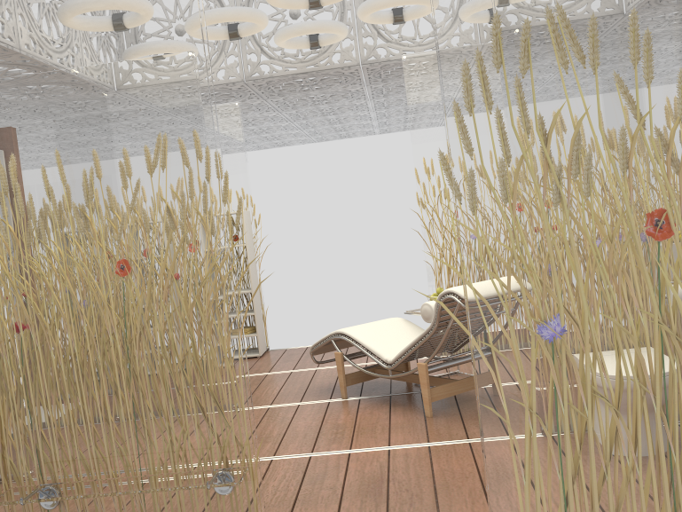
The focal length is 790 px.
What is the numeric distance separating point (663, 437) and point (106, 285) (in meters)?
2.16

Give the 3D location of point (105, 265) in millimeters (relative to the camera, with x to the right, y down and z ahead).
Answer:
(-948, 39, 3130)

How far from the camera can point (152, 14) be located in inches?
120

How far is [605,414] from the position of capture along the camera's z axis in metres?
1.79

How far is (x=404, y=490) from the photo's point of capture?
147 inches

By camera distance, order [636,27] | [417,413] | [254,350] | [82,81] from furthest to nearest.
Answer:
[254,350], [417,413], [82,81], [636,27]

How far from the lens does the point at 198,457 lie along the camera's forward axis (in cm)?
315

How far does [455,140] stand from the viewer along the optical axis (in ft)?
5.82

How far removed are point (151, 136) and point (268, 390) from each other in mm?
3531

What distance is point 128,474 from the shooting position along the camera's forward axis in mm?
3176

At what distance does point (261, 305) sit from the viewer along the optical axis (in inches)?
321

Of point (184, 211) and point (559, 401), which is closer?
point (559, 401)

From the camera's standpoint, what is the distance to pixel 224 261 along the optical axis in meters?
3.10

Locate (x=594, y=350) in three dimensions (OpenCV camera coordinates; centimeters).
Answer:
(57, 21, 178)

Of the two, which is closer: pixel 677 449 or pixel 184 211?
pixel 677 449

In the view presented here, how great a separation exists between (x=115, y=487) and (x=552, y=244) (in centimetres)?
202

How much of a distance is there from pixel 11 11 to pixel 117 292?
1201 mm

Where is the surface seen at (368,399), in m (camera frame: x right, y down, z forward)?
(0.19, 1.01, 5.59)

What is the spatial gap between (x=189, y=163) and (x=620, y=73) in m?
1.81

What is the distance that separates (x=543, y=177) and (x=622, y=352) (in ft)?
1.40

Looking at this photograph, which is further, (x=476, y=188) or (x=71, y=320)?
(x=71, y=320)

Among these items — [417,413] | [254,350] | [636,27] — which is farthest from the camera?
[254,350]

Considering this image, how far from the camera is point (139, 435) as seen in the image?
3.16 m
